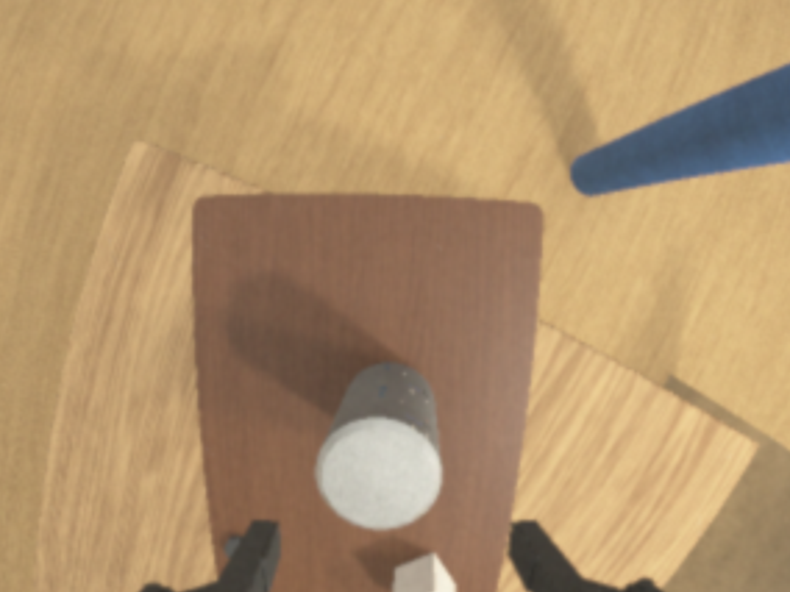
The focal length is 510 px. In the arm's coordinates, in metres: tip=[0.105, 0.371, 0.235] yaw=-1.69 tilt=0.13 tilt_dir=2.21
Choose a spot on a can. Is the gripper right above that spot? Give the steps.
Can: pixel (382, 448)
Where the gripper would land: (409, 355)
Error right in the image ≈ -0.011 m
Error up in the image ≈ -0.019 m
Image right, in the arm's axes = (cos(yaw), sin(yaw)) = (cos(-1.69), sin(-1.69)) = (-0.119, -0.993)
Image up, in the arm's axes = (-sin(yaw), cos(yaw)) = (0.993, -0.119)
Move = error right × image right + error up × image up = -0.011 × (-0.119, -0.993) + (-0.019) × (0.993, -0.119) = (-0.018, 0.013) m
Target = tip + move = (0.105, 0.371) + (-0.018, 0.013) = (0.087, 0.384) m
Distance to move = √((-0.018)² + 0.013²) = 0.022 m
Lined up (within 0.02 m)? 0.022 ≥ 0.02, so no
